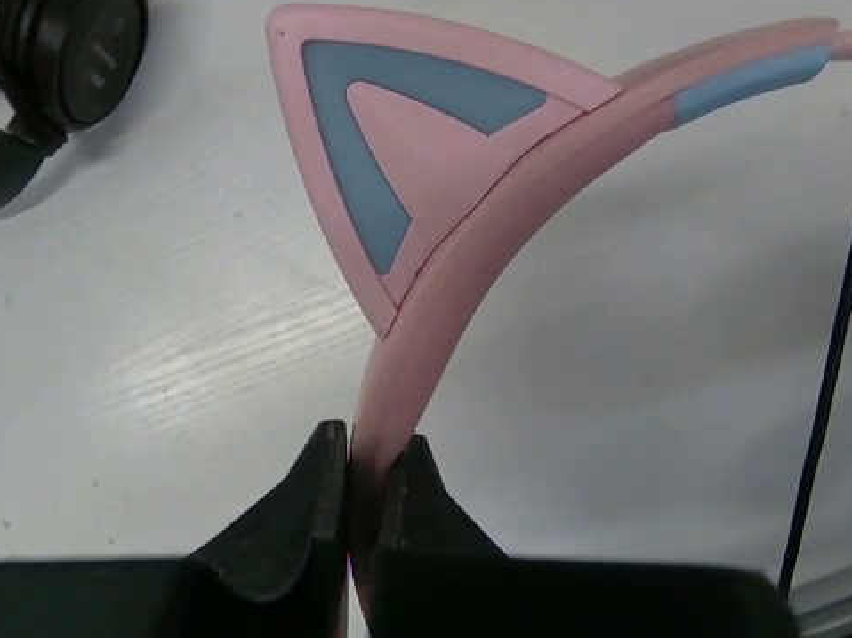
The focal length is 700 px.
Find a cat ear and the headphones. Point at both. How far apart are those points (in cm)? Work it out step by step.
Cat ear: pixel (413, 111), depth ≈ 10.4 cm
Headphones: pixel (61, 43), depth ≈ 26.0 cm
Difference in the image plane ≈ 15.4 cm
Depth difference = 26.0 - 10.4 = 15.6 cm
Distance = √(difference in the image plane² + depth difference²) = √(15.4² + 15.6²) = 21.9 cm
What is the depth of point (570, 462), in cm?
32.6
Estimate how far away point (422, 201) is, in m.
0.110
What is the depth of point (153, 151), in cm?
32.2
